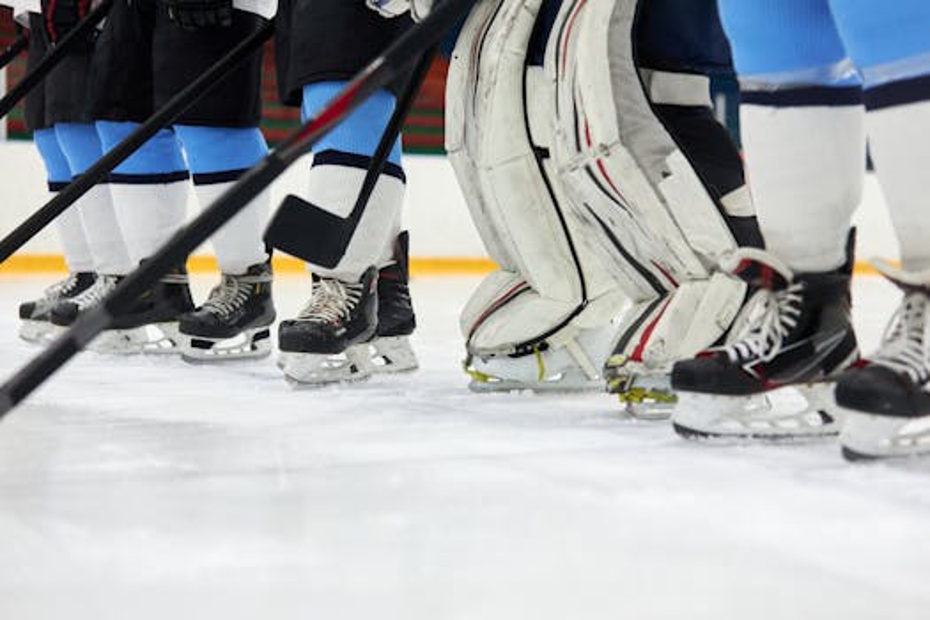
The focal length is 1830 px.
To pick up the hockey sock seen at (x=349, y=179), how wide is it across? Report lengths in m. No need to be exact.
approx. 0.2 metres
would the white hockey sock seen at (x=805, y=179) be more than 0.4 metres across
no
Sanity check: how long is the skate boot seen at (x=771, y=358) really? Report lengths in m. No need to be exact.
approx. 0.3 metres
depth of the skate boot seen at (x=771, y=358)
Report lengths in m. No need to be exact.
approx. 2.7 metres
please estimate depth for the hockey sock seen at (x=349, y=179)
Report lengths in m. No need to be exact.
approx. 3.5 metres
